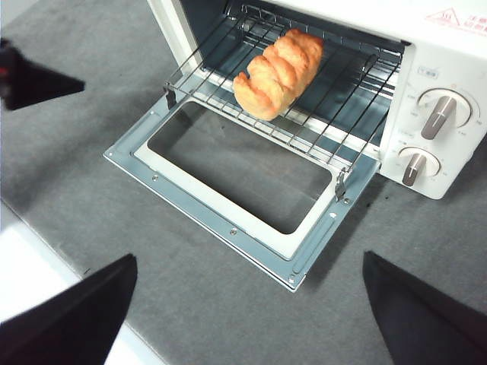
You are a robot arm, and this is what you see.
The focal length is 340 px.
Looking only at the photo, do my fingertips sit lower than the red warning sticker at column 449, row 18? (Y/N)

Y

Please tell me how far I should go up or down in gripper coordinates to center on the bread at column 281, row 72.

up: 5.0 centimeters

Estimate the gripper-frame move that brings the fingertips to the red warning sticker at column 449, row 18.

right: 12.9 centimeters, up: 9.0 centimeters, forward: 14.2 centimeters

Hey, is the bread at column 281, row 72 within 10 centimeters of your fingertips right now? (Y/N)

N

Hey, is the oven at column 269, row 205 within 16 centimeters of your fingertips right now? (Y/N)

N

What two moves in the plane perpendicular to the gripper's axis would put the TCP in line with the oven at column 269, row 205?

right: 2.4 centimeters, down: 10.4 centimeters

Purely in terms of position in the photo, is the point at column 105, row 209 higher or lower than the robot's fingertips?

higher

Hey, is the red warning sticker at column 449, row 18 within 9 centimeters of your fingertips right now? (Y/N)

N

